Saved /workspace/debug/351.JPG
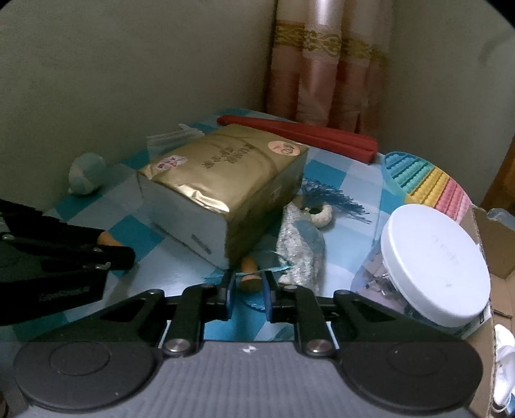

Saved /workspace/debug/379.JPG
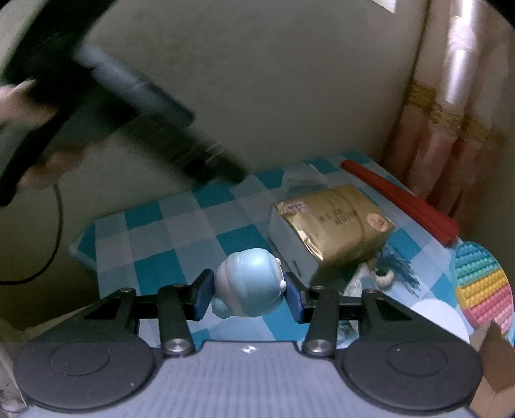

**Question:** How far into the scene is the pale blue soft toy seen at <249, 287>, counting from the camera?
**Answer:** Somewhere near 12.2 centimeters.

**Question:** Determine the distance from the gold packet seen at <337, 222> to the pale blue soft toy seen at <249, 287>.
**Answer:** It comes to 16.5 centimeters.

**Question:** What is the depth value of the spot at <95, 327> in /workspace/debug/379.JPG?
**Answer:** The depth is 6.1 centimeters.

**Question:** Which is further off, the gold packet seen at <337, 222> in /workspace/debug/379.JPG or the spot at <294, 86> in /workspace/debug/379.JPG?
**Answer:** The spot at <294, 86> in /workspace/debug/379.JPG is more distant.

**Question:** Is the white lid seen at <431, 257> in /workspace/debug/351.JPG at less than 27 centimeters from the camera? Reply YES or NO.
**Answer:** YES

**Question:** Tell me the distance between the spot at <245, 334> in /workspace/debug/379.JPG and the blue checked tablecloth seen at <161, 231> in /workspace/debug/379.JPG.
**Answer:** 17.3 centimeters or so.

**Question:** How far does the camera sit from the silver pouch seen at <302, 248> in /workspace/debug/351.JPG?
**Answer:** It's about 16.6 centimeters away.

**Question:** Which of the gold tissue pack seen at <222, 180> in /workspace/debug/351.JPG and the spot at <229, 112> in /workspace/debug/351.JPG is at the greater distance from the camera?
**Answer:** The spot at <229, 112> in /workspace/debug/351.JPG, by depth.

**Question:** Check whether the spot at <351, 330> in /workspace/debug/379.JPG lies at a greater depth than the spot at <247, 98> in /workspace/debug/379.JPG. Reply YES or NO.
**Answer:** NO

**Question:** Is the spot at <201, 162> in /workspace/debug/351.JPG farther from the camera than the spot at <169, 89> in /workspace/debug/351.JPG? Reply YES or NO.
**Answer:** NO

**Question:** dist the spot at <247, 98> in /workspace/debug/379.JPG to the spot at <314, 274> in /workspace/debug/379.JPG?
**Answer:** Around 25.1 centimeters.

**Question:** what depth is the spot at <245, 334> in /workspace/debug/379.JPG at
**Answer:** About 21.9 centimeters from the camera.

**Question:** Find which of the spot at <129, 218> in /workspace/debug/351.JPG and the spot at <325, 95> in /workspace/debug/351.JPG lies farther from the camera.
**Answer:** The spot at <325, 95> in /workspace/debug/351.JPG lies farther out.

